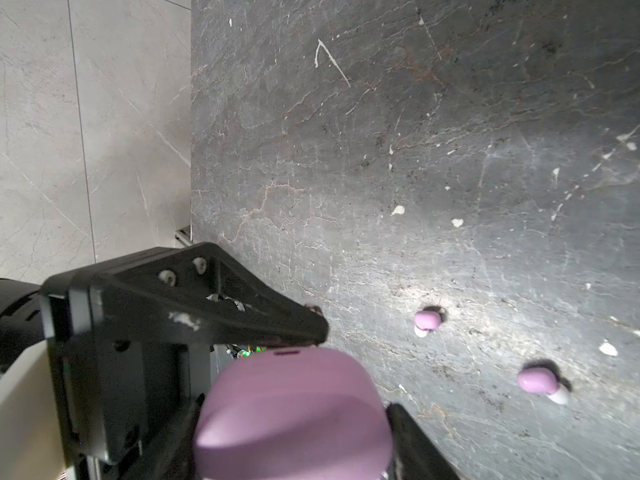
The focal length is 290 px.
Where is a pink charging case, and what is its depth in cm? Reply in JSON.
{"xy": [294, 435], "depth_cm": 8.1}
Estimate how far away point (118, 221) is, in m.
0.65
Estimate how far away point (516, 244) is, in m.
0.21
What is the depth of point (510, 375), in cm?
22.1
